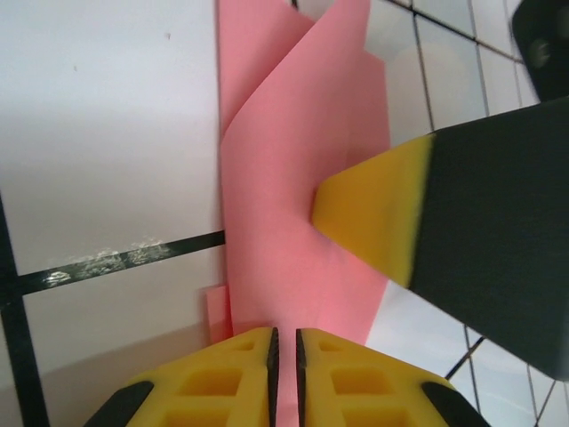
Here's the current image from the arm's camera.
[request] How far are the fingers' ends from the pink paper at (x=305, y=108)?
A) 79 millimetres
B) 40 millimetres
[reply] A) 79 millimetres
